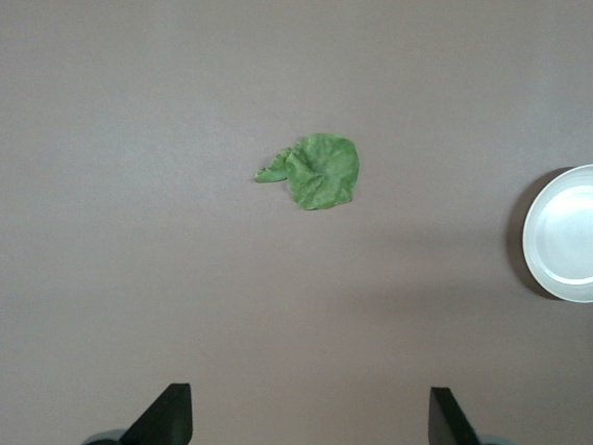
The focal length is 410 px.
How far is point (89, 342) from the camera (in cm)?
59.4
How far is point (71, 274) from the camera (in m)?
0.579
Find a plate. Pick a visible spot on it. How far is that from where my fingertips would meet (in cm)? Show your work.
Where the fingertips would meet: pixel (311, 407), depth: about 16.4 cm
Plate: pixel (591, 228), depth: about 58.3 cm
Ahead = object depth - fingertip depth = 58.3 - 16.4 = 41.9 cm
Right of the fingertips: about 38.1 cm
Down from the fingertips: about -10.0 cm
Straight-line distance = sqrt(ahead^2 + right^2 + down^2) = sqrt(41.9^2 + 38.1^2 + (-10.0)^2) = 57.5 cm
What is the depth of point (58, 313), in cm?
58.6
